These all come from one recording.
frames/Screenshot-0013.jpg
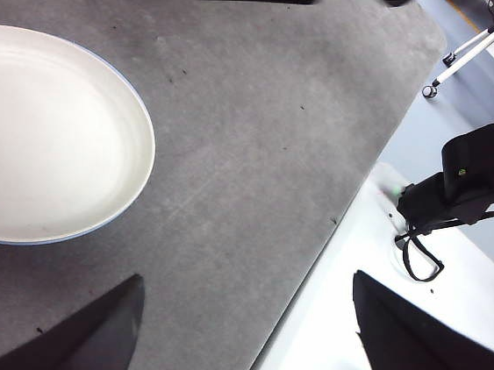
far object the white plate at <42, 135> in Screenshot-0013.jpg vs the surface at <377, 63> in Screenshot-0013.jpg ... The surface at <377, 63> in Screenshot-0013.jpg
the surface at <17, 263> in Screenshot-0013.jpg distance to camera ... 12 inches
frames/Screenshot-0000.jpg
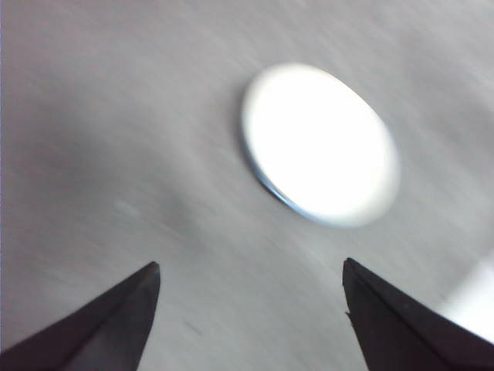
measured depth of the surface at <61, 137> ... 14 inches
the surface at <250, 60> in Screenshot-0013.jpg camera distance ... 21 inches
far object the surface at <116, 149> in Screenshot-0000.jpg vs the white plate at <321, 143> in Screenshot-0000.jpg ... The white plate at <321, 143> in Screenshot-0000.jpg
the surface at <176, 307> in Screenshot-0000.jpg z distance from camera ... 13 inches
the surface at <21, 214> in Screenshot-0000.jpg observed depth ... 13 inches
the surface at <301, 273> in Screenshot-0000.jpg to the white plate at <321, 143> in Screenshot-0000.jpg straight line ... 7 inches
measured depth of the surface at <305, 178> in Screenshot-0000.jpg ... 17 inches
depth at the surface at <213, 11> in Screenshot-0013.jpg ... 21 inches
